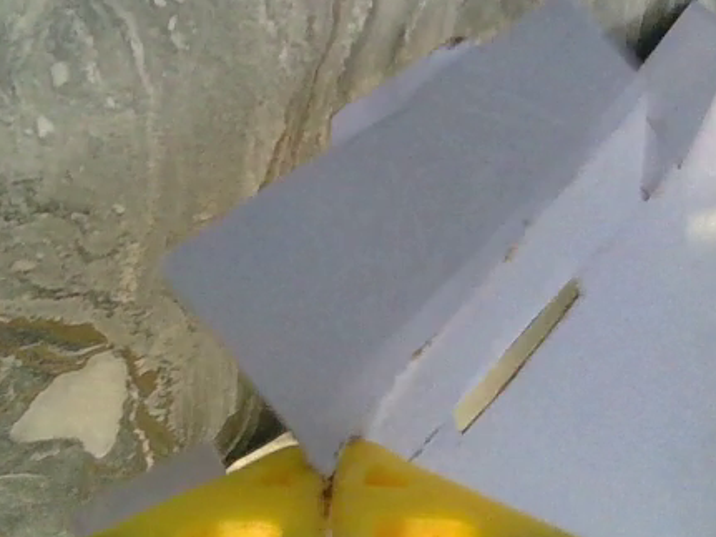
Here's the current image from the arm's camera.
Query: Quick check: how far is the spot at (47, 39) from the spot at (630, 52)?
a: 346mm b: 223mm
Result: b: 223mm
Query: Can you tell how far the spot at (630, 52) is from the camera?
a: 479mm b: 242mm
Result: b: 242mm
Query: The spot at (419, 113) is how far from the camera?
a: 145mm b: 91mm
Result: a: 145mm
